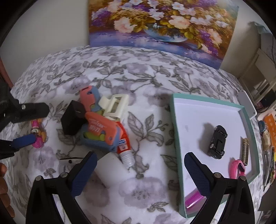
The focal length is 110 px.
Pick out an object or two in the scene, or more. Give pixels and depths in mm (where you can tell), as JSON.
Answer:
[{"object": "cream clip", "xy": [115, 104], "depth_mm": 184}, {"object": "toy dog", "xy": [38, 135]}, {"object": "flower painting", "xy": [162, 22]}, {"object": "black toy car", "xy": [217, 142], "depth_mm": 163}, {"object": "teal-rimmed white tray", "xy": [179, 134]}, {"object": "small comb", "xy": [245, 149]}]

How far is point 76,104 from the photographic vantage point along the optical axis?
0.16 m

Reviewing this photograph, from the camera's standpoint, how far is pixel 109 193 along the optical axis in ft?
0.45

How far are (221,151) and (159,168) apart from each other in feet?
0.41

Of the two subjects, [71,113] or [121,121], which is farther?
[121,121]

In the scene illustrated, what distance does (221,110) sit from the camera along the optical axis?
23.2 centimetres

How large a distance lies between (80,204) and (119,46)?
48.4 centimetres

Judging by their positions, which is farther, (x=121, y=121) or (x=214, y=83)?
(x=214, y=83)

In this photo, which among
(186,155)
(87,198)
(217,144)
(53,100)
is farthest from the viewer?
(53,100)

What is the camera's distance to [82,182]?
2.80 inches

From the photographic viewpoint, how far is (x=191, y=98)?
21.1cm

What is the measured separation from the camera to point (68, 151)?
158 millimetres

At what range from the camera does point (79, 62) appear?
0.919 ft

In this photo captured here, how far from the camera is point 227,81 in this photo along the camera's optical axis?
32.1 cm

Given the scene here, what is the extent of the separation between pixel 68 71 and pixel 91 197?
1.143 feet

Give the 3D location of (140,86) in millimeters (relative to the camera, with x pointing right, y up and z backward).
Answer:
(2, 82, -238)

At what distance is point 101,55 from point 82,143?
30.4 cm

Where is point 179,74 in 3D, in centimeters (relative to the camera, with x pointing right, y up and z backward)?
(11.9, 14.1, -27.7)
